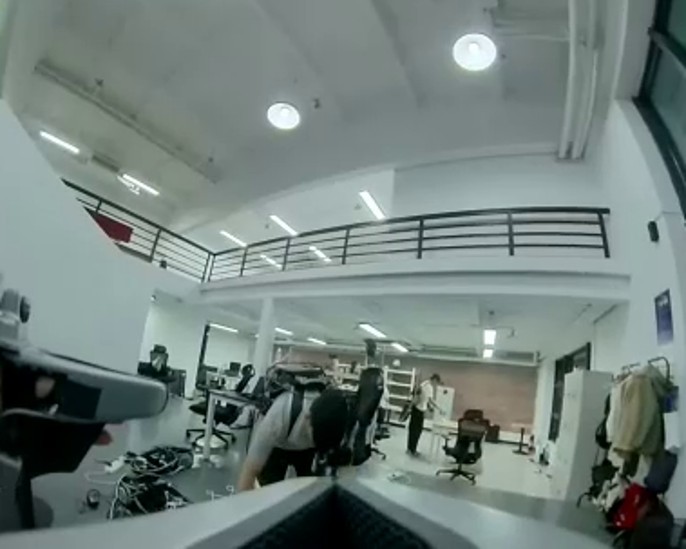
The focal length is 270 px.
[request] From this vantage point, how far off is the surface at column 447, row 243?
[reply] The camera sees the surface at column 447, row 243 at a depth of 4.11 m.
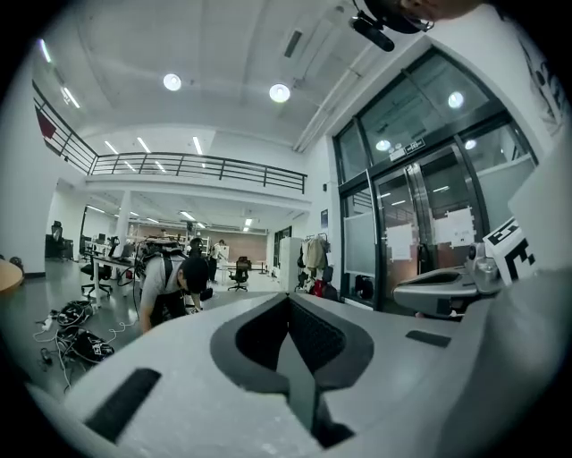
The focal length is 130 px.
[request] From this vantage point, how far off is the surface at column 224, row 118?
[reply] The camera sees the surface at column 224, row 118 at a depth of 3.59 m.
